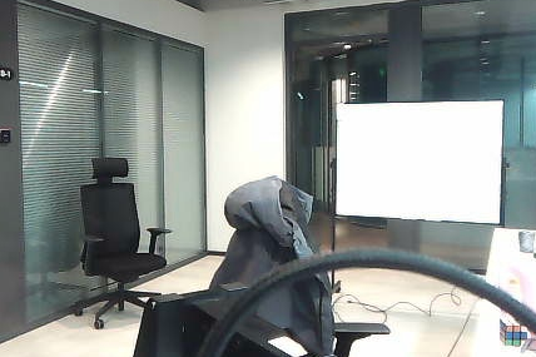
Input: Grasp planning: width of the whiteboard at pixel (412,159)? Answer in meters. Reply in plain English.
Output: For the whiteboard at pixel (412,159), the width is 0.801 m.
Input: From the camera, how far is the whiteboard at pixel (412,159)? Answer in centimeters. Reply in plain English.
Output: The range from the camera to the whiteboard at pixel (412,159) is 291.5 cm.
